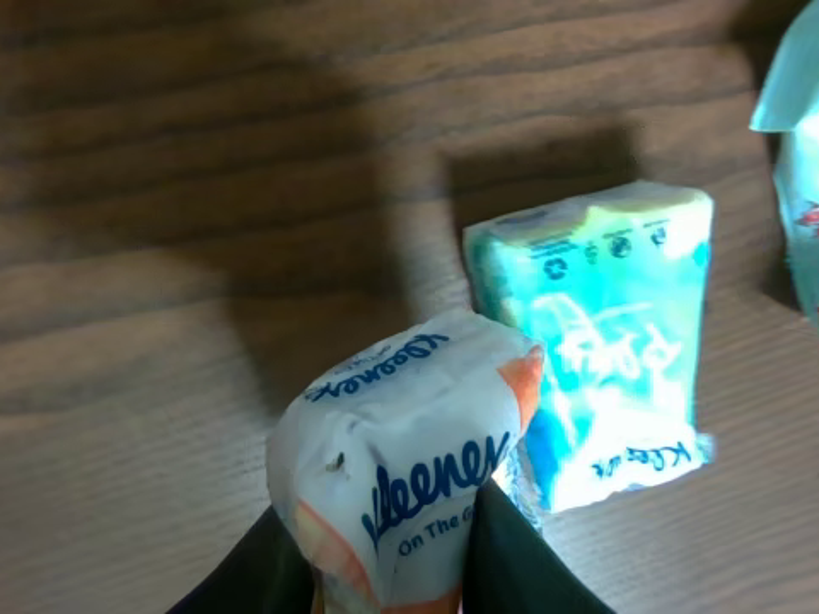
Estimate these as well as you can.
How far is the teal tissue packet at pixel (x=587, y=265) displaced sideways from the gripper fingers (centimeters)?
4.4 cm to the right

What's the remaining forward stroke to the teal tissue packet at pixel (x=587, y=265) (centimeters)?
about 3.9 cm

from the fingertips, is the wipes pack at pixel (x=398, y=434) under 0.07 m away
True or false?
true

